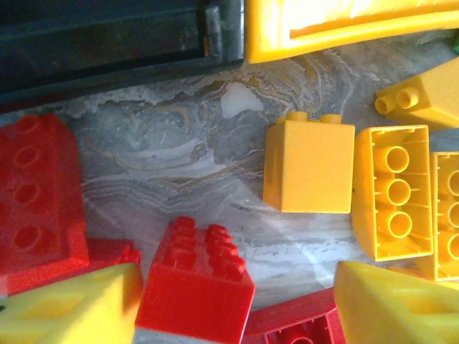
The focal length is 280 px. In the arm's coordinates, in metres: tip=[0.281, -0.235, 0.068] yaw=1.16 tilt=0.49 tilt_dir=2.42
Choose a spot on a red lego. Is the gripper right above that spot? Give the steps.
Red lego: pixel (199, 290)
Where the gripper would land: (237, 278)
Error right in the picture ≈ -0.012 m
Error up in the picture ≈ 0.001 m
Picture right, in the arm's axes = (cos(yaw), sin(yaw)) = (cos(1.16), sin(1.16)) = (0.399, 0.917)
Picture up, in the arm's axes = (-sin(yaw), cos(yaw)) = (-0.917, 0.399)
Move = error right · picture right + error up · picture up = -0.012 · (0.399, 0.917) + 0.001 · (-0.917, 0.399) = (-0.006, -0.011) m
Target = tip + move = (0.281, -0.235) + (-0.006, -0.011) = (0.275, -0.246) m
Distance to move = √((-0.006)² + (-0.011)²) = 0.013 m
Lined up (within 0.02 m)? 0.013 < 0.02, so yes
